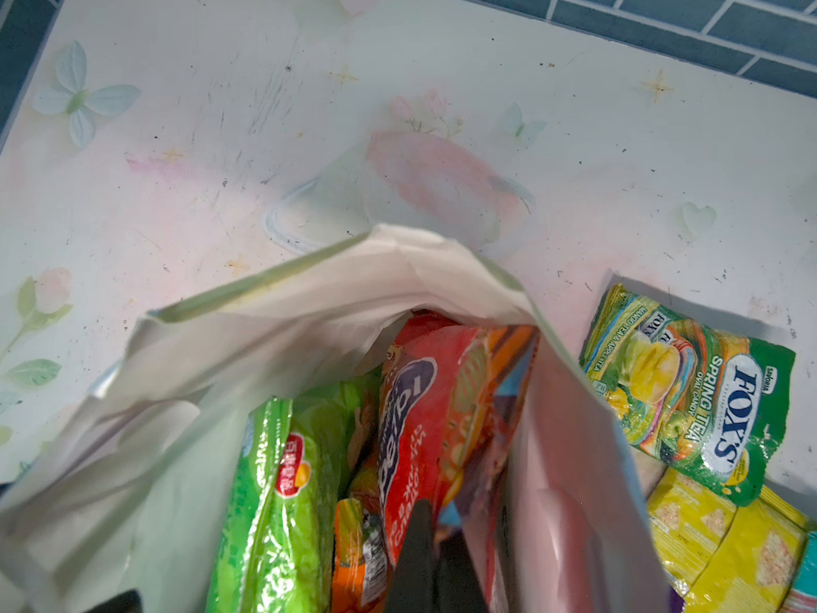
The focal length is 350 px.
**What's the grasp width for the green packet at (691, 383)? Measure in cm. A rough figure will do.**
Edge to edge, the green packet at (691, 383) spans 12 cm.

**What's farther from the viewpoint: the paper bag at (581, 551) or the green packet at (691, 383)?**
As for the paper bag at (581, 551) and the green packet at (691, 383), the farther away is the green packet.

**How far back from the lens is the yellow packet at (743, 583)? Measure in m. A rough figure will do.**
The yellow packet at (743, 583) has a depth from the camera of 0.28 m.

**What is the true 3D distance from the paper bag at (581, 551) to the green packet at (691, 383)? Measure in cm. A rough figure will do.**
A string stretched from the paper bag at (581, 551) to the green packet at (691, 383) would measure 31 cm.

